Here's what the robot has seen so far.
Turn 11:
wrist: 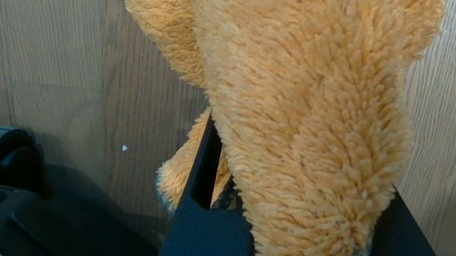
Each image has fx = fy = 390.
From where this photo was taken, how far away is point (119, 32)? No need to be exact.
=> 50 cm
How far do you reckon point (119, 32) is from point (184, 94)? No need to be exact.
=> 11 cm
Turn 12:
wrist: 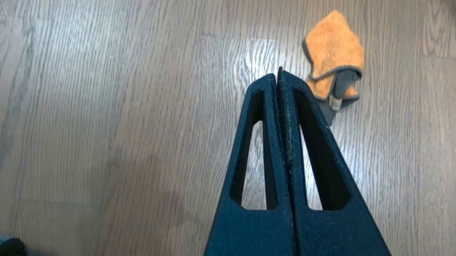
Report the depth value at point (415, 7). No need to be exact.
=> 67 cm
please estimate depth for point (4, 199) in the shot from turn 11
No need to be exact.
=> 38 cm
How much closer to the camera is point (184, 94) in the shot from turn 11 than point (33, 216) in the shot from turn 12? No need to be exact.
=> 10 cm
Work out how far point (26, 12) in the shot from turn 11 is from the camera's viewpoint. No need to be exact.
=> 50 cm
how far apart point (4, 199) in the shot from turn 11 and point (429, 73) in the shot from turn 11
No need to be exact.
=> 51 cm
